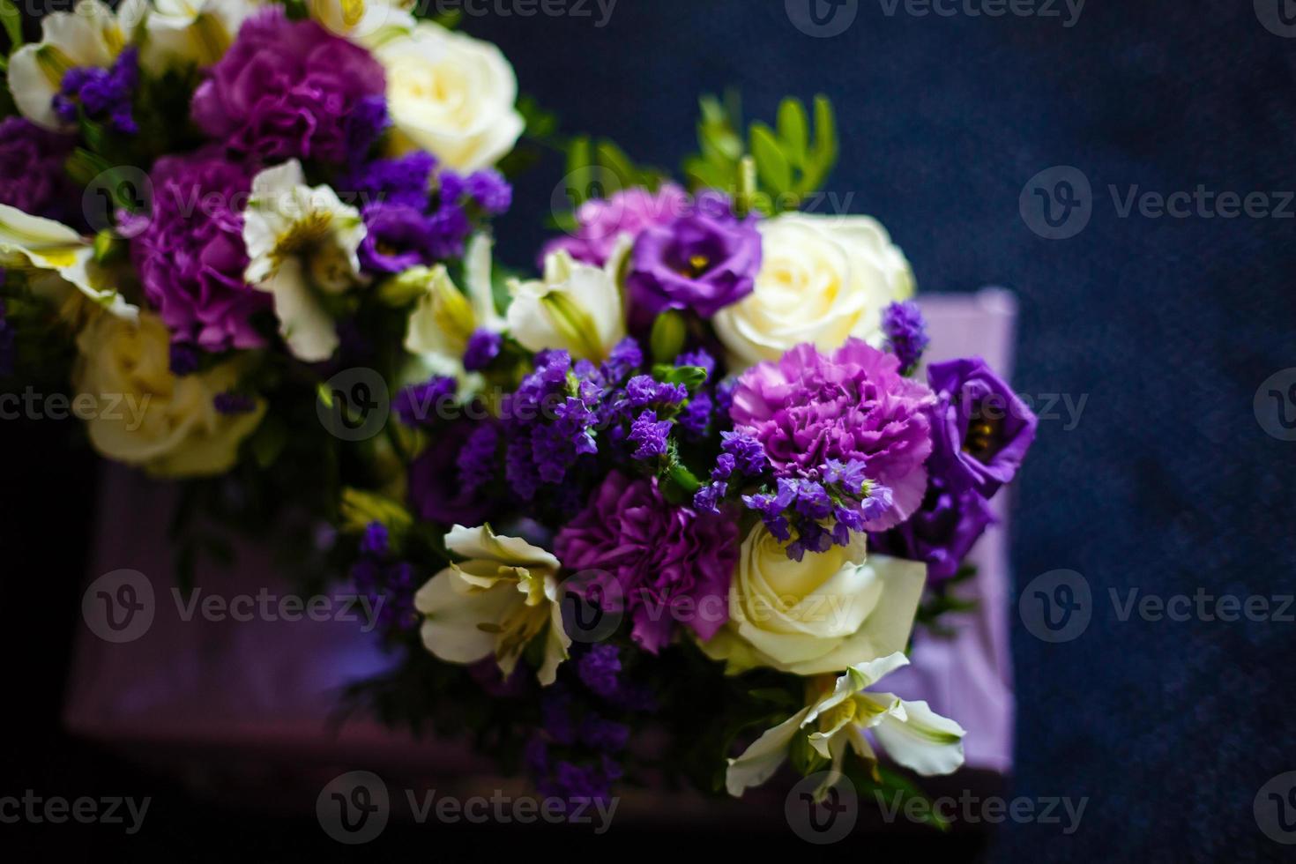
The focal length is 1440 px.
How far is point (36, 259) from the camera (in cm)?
45.5
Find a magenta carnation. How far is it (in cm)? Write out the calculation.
Pixel: (841, 417)
Endpoints: (743, 376), (927, 456)
Size in pixels = sqrt((927 - 743)^2 + (456 - 376)^2) = 201 px
Physical size: about 5.9 cm
Depth = focal length * physical size / size in pixels = 1440 * 5.9 / 201 = 42.3 cm
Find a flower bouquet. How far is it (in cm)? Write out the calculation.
Pixel: (684, 487)
Endpoints: (529, 772), (830, 109)
Size in pixels = sqrt((830 - 529)^2 + (772 - 109)^2) = 728 px
Physical size: about 22.7 cm
Depth = focal length * physical size / size in pixels = 1440 * 22.7 / 728 = 44.9 cm
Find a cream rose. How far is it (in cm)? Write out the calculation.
Pixel: (816, 607)
Endpoints: (703, 644), (920, 592)
Size in pixels = sqrt((920 - 703)^2 + (644 - 592)^2) = 223 px
Physical size: about 6.7 cm
Depth = focal length * physical size / size in pixels = 1440 * 6.7 / 223 = 43.3 cm
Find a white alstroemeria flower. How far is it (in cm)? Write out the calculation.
Pixel: (849, 729)
Endpoints: (730, 761), (958, 725)
Size in pixels = sqrt((958 - 730)^2 + (761 - 725)^2) = 231 px
Physical size: about 6.9 cm
Depth = focal length * physical size / size in pixels = 1440 * 6.9 / 231 = 43.0 cm
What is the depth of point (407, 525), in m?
0.48
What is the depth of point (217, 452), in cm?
50.8
